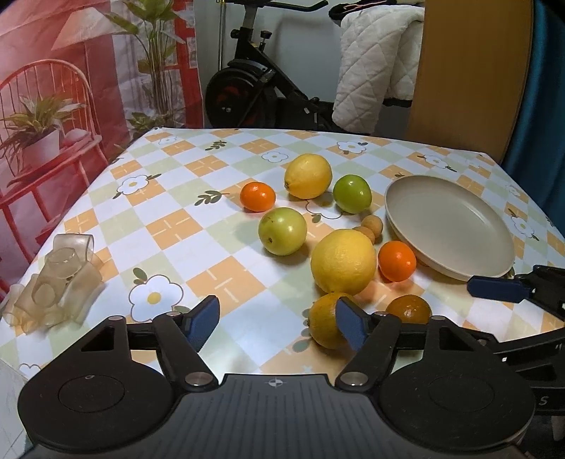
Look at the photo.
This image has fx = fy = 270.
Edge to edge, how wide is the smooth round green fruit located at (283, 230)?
For the smooth round green fruit located at (283, 230), the width is 5cm.
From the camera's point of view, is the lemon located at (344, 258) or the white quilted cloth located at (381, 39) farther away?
Measured from the camera, the farther of the white quilted cloth located at (381, 39) and the lemon located at (344, 258) is the white quilted cloth.
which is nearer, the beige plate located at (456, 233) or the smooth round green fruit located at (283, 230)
Between the smooth round green fruit located at (283, 230) and the beige plate located at (456, 233), the nearer to the camera turns out to be the smooth round green fruit.
